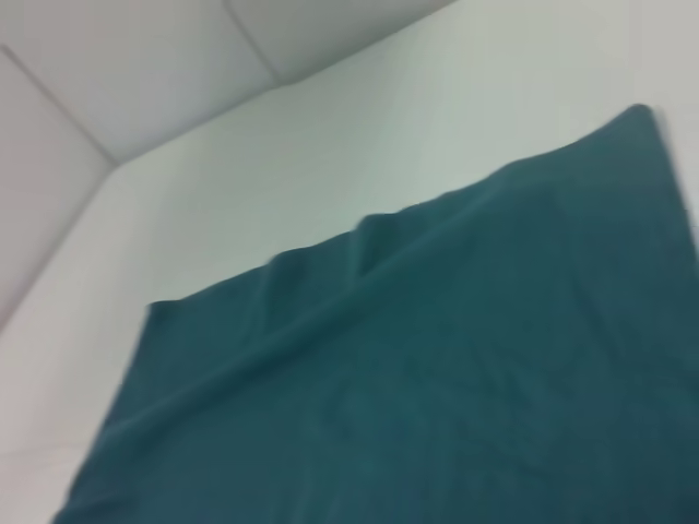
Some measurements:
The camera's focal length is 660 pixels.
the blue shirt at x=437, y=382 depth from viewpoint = 16.8 inches.
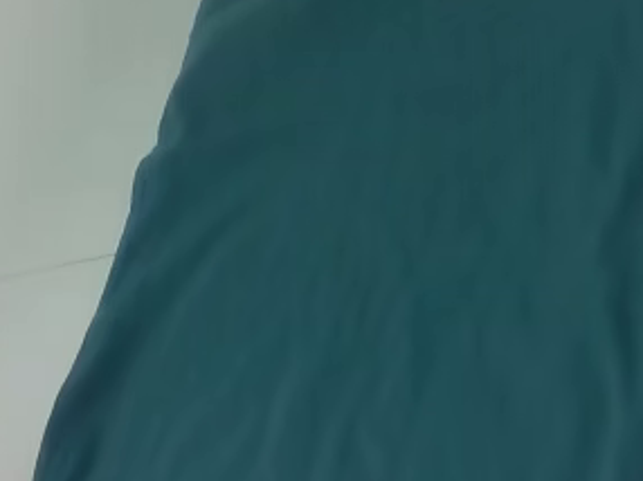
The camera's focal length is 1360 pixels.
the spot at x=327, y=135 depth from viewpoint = 21.7 inches.
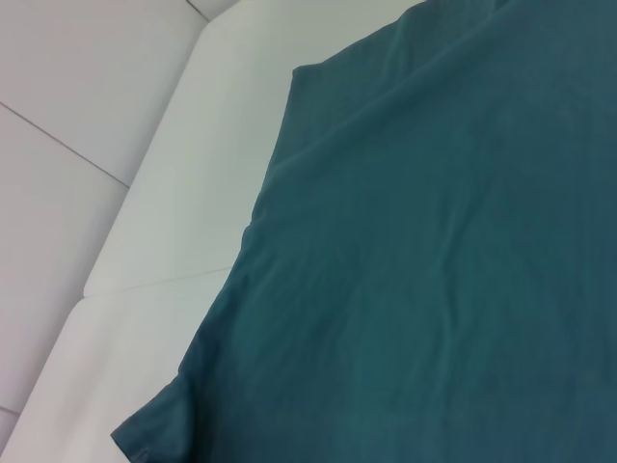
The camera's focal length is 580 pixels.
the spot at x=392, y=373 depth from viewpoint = 15.8 inches.
